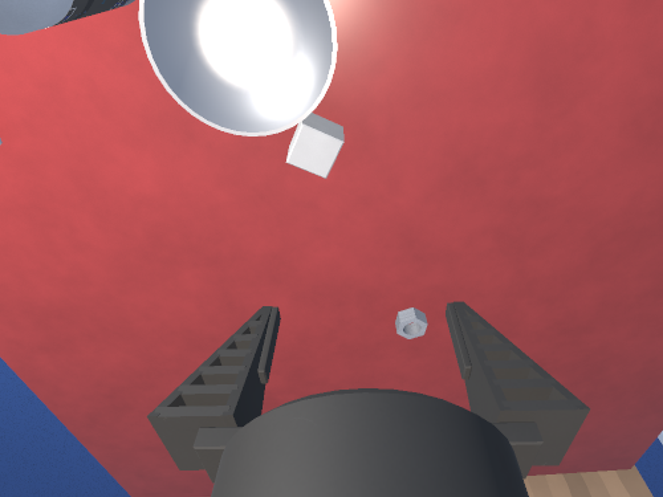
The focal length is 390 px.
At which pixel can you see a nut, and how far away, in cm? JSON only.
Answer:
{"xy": [411, 329], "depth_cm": 46.2}

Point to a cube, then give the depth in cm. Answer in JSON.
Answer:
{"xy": [316, 145], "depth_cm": 29.7}

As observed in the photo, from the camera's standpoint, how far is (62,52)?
291 millimetres

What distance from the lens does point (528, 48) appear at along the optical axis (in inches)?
11.23

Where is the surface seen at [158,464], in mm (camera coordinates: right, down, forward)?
(-288, 362, 677)

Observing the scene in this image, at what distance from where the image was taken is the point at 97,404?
56.7cm

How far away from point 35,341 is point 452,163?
0.512m

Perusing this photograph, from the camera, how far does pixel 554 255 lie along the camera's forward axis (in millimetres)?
405

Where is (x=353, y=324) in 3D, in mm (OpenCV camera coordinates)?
(27, 90, 469)

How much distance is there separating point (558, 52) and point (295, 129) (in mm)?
210

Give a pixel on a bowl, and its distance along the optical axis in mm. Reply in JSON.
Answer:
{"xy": [238, 28], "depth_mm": 277}

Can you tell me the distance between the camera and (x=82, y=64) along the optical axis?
0.296 m

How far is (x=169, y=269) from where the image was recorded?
41.7 centimetres

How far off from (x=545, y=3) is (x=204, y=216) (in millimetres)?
324

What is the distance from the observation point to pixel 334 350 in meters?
0.499

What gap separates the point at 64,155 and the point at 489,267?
41.3 centimetres

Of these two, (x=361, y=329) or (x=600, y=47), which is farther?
(x=361, y=329)

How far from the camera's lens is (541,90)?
0.996 feet
